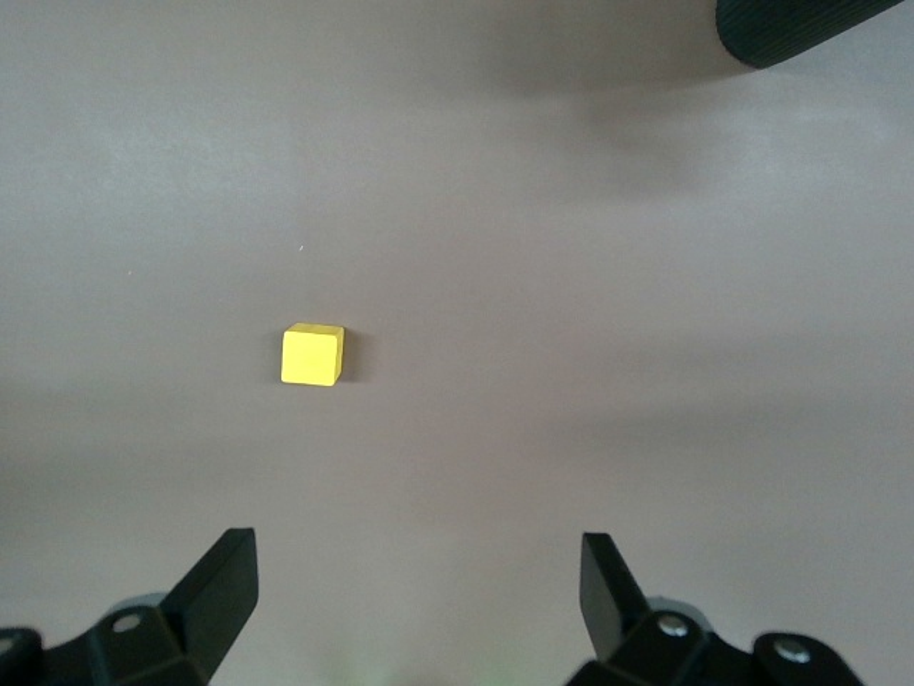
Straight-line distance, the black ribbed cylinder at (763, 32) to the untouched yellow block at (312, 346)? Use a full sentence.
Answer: The distance separating the black ribbed cylinder at (763, 32) and the untouched yellow block at (312, 346) is roughly 476 millimeters.
